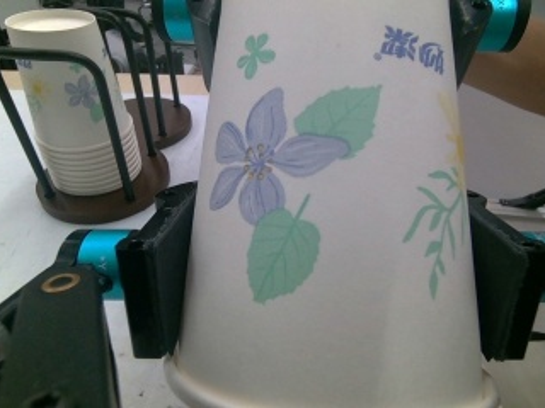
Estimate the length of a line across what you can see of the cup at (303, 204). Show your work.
True size ≈ 5.8 cm
Opposite edges: (196, 204), (467, 204)
Size in pixels = 467 − 196 = 271 px
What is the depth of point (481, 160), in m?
1.518
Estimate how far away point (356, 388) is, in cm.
6.4
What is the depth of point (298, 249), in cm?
6.8
